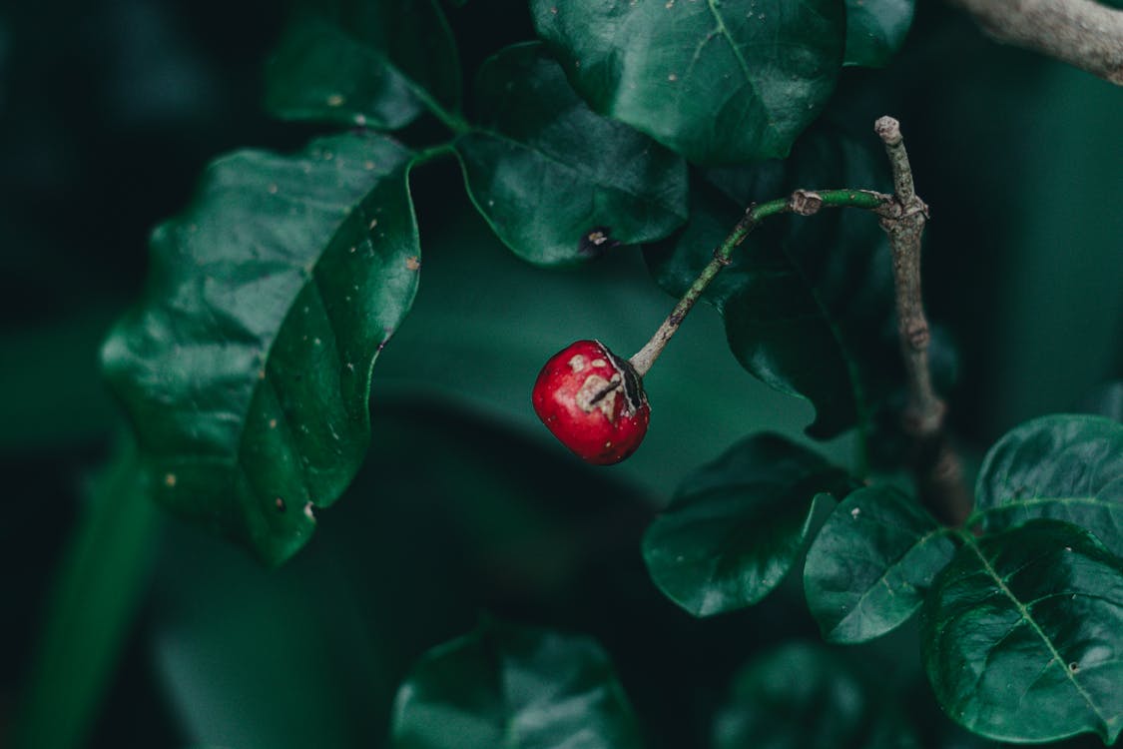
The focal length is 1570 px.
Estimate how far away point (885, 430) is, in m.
0.230
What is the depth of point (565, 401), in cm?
18.4
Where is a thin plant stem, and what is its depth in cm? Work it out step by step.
Location: (737, 237)
Endpoints: (629, 361), (869, 190)
Apparent size = sqrt((869 - 629)^2 + (361 - 190)^2) = 295 px
Real size ≈ 3.5 cm
Depth = focal length * real size / apparent size = 1570 * 3.5 / 295 = 18.6 cm
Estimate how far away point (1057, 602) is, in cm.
18.0
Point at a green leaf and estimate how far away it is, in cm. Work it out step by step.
Location: (268, 334)
Endpoints: (204, 522), (341, 135)
Apparent size = sqrt((341 - 204)^2 + (522 - 135)^2) = 411 px
Real size ≈ 5.5 cm
Depth = focal length * real size / apparent size = 1570 * 5.5 / 411 = 21.0 cm
